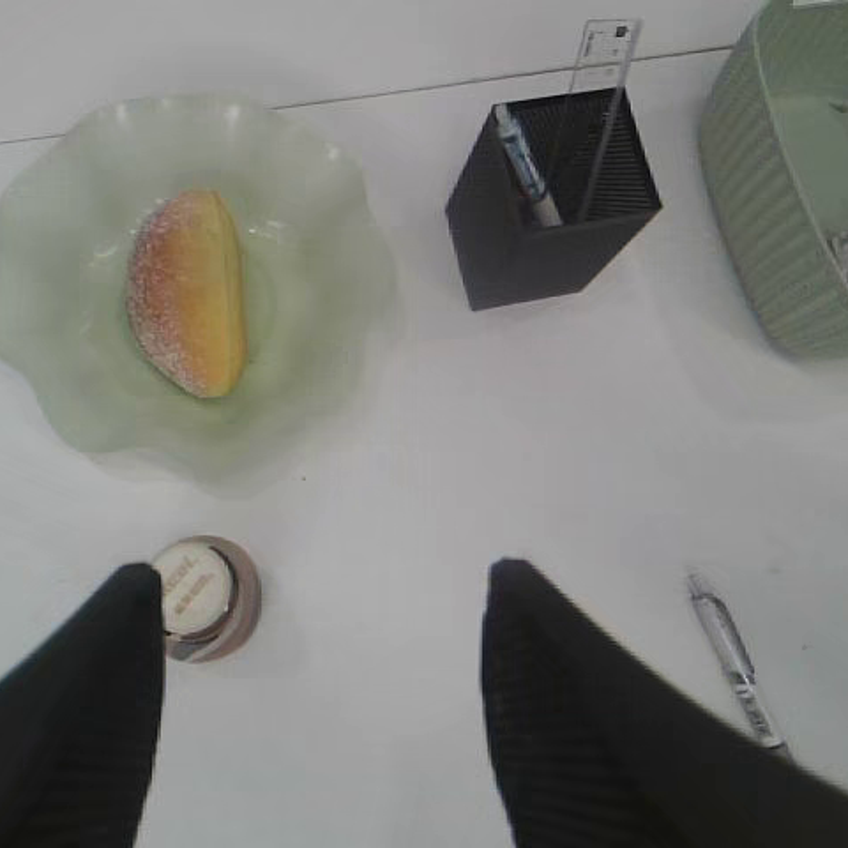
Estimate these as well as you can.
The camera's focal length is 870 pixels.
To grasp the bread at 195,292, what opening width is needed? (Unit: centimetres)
6.3 centimetres

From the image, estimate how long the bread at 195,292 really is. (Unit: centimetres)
11.1 centimetres

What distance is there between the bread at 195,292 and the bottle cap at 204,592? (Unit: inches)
7.5 inches

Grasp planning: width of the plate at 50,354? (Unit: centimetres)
21.9 centimetres

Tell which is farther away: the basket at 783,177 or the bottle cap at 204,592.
The basket

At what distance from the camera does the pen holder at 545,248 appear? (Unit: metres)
0.447 metres

